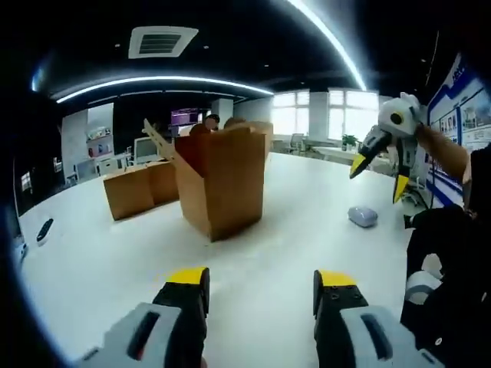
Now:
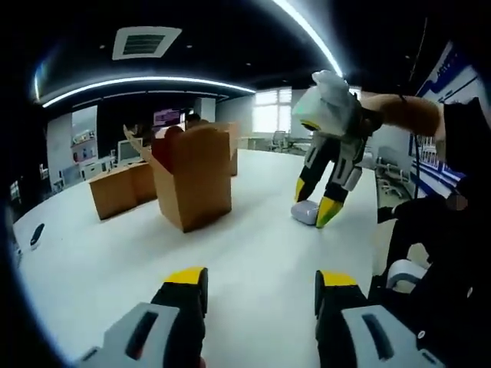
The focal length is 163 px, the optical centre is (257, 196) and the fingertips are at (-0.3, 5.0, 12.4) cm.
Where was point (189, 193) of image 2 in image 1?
[220, 198]
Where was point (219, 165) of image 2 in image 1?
[254, 169]
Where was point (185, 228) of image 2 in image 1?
[213, 234]
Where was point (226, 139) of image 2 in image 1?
[262, 141]
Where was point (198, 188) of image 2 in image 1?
[230, 193]
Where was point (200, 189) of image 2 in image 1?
[232, 194]
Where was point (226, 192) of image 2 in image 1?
[259, 197]
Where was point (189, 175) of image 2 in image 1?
[222, 179]
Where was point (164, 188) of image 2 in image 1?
[189, 190]
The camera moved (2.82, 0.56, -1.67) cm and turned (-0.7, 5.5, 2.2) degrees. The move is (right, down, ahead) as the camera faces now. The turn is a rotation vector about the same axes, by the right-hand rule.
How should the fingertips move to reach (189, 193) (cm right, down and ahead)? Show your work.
Match in image 1: (220, 198)
Lens distortion: too large to triangulate
Depth by eye ≈ 19.9 cm
Right of the camera ≈ -8.9 cm
Down from the camera ≈ -0.4 cm
Offset = (right, down, depth) - fingertips = (-8.9, -0.4, 19.9) - (-0.3, 5.0, 12.4) = (-8.6, -5.4, 7.5) cm
Is that point where the fingertips would close? no
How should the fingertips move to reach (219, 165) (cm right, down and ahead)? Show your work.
Match in image 1: (254, 169)
Lens distortion: too large to triangulate
Depth by eye ≈ 22.9 cm
Right of the camera ≈ -5.5 cm
Down from the camera ≈ -4.5 cm
Offset = (right, down, depth) - fingertips = (-5.5, -4.5, 22.9) - (-0.3, 5.0, 12.4) = (-5.2, -9.5, 10.5) cm
Is that point where the fingertips would close? no
